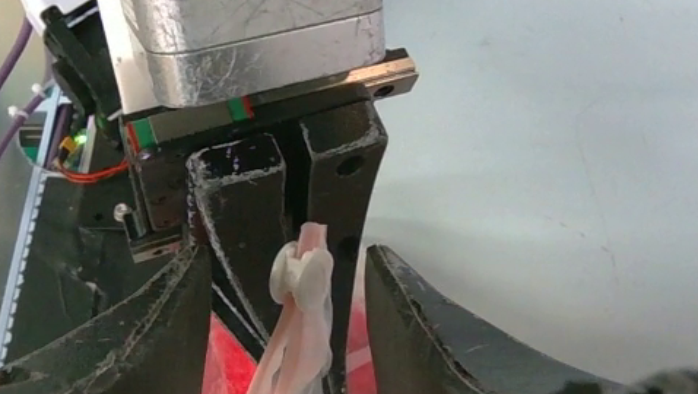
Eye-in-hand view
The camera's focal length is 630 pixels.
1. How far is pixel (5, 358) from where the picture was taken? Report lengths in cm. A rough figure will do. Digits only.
42
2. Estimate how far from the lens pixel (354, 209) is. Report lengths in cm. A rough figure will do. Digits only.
17
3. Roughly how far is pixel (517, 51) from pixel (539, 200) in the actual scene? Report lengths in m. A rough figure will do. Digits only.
0.15
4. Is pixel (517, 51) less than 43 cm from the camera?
no
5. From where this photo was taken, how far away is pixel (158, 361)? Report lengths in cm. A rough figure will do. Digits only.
8
